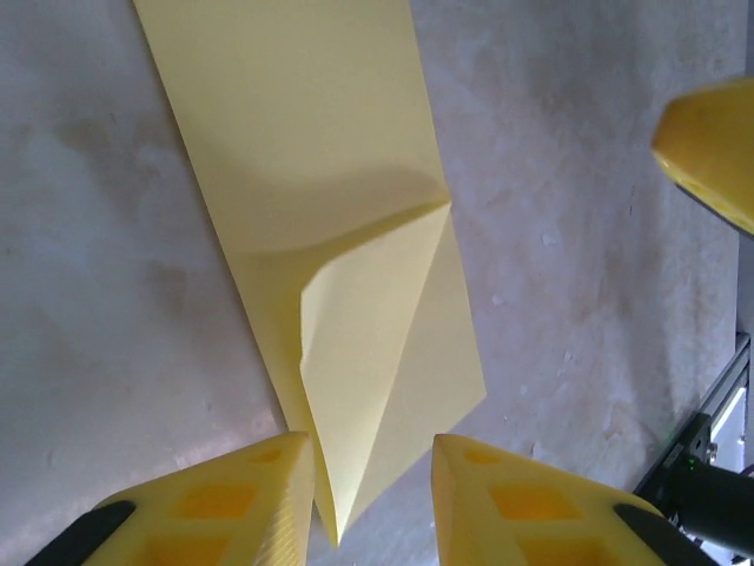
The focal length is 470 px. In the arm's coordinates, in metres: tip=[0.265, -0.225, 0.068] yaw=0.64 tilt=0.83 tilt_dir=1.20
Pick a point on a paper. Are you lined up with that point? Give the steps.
Paper: pixel (299, 100)
Spot straight below the gripper: (244, 398)
Gap right in the image: about 0.018 m
Gap up in the image: about 0.088 m
Image right, in the arm's axes = (cos(yaw), sin(yaw)) = (cos(0.64), sin(0.64)) = (0.802, 0.597)
Image up, in the arm's axes = (-sin(yaw), cos(yaw)) = (-0.597, 0.802)
Move = gap right * image right + gap up * image up = 0.018 * (0.802, 0.597) + 0.088 * (-0.597, 0.802) = (-0.038, 0.081) m
New position = tip + move = (0.265, -0.225) + (-0.038, 0.081) = (0.227, -0.144) m
Length of the move = sqrt((-0.038)^2 + 0.081^2) = 0.089 m
Lined up (within 0.02 m)? 0.089 >= 0.02, so no
